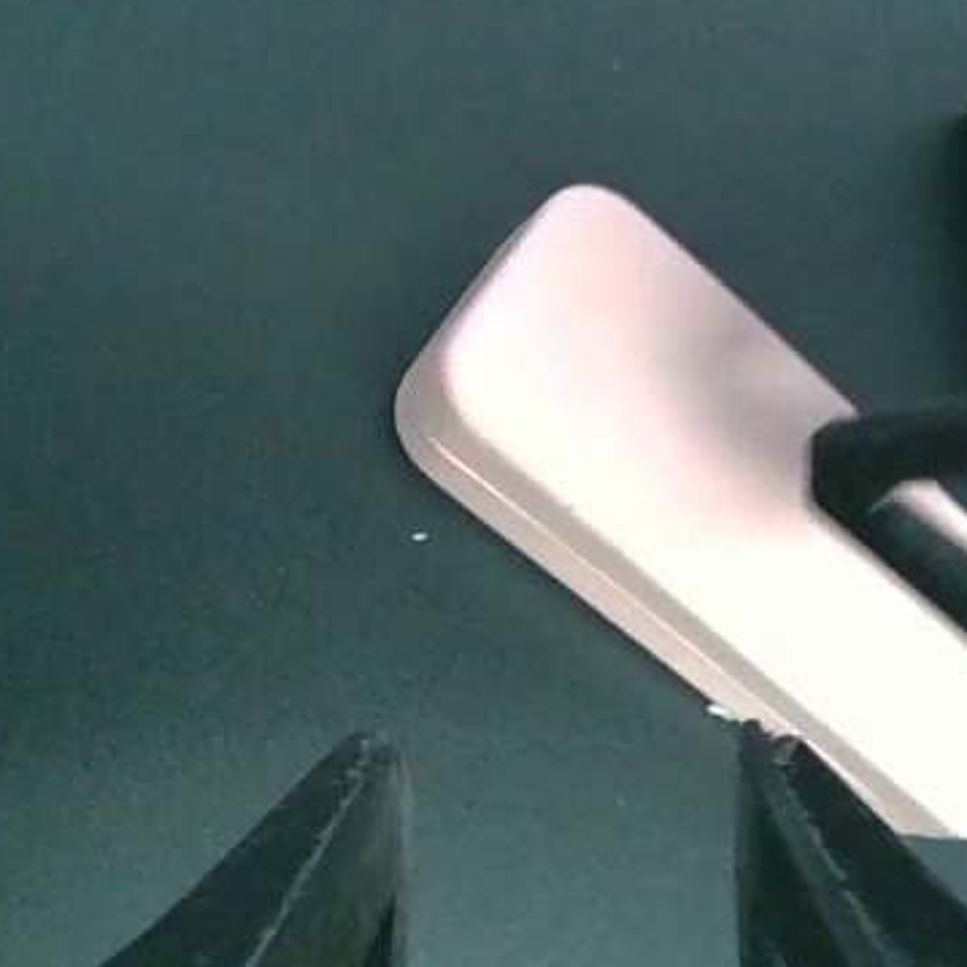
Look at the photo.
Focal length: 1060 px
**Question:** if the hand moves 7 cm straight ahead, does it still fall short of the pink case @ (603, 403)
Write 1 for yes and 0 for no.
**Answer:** 1

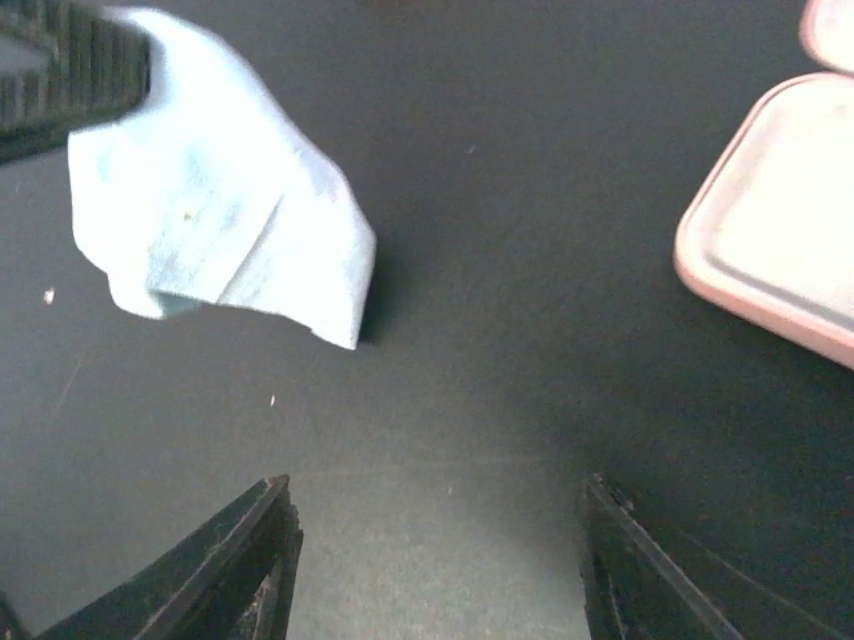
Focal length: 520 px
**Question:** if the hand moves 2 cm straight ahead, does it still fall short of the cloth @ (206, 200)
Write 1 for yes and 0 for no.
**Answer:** 1

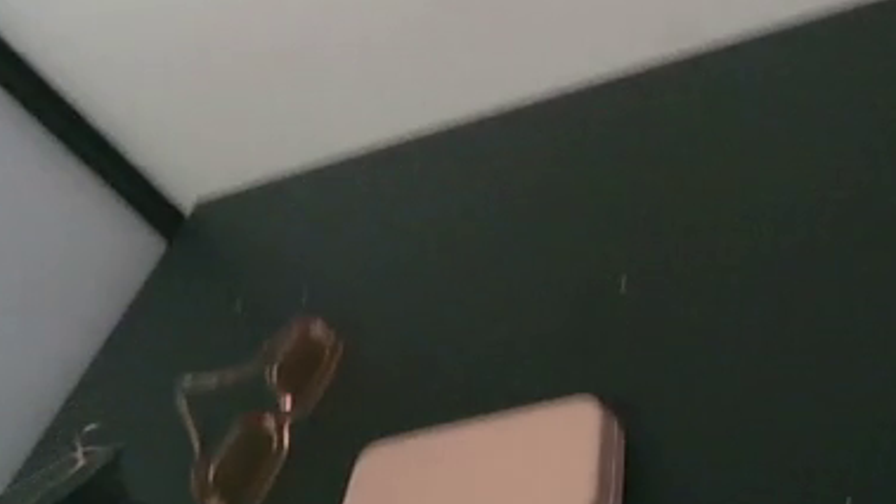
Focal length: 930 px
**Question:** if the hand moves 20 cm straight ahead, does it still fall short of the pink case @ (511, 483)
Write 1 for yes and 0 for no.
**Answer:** 1

